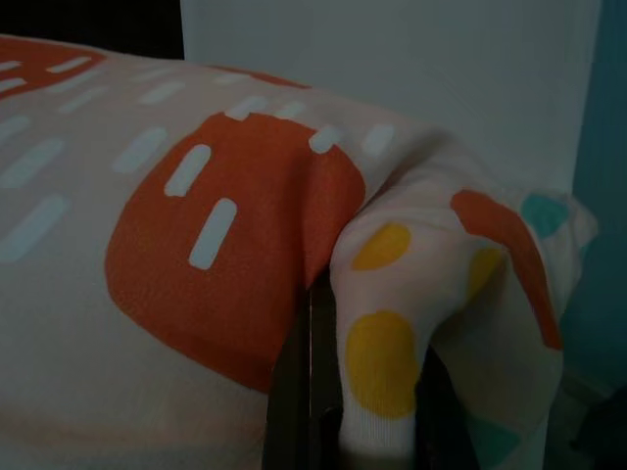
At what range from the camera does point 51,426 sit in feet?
0.266

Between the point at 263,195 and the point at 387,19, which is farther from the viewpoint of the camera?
the point at 387,19

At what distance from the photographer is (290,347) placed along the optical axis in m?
0.077

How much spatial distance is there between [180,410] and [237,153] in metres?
0.062

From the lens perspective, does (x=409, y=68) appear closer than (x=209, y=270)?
No

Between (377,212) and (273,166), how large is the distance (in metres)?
0.028

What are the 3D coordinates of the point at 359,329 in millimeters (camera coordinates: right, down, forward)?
(7, 16, 64)

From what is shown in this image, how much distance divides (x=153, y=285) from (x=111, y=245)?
0.048 feet

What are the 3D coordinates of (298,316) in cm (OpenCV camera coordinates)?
(-0.3, 1.8, 8.4)

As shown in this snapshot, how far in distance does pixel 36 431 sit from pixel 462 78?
321 mm

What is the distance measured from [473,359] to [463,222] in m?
0.031

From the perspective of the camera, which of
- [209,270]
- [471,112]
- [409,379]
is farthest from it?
[471,112]

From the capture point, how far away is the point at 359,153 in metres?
0.107

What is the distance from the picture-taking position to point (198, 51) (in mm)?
399

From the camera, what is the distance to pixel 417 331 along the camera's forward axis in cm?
6.5

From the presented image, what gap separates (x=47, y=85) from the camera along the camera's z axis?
0.458ft

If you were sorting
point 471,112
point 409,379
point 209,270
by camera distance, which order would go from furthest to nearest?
point 471,112 → point 209,270 → point 409,379

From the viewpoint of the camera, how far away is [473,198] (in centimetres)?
10.2

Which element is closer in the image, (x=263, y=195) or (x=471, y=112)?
(x=263, y=195)

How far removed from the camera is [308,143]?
0.107 metres

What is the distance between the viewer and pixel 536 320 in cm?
8.9

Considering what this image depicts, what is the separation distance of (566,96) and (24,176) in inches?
12.21

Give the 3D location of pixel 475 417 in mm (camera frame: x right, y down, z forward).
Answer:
(38, 44, 93)
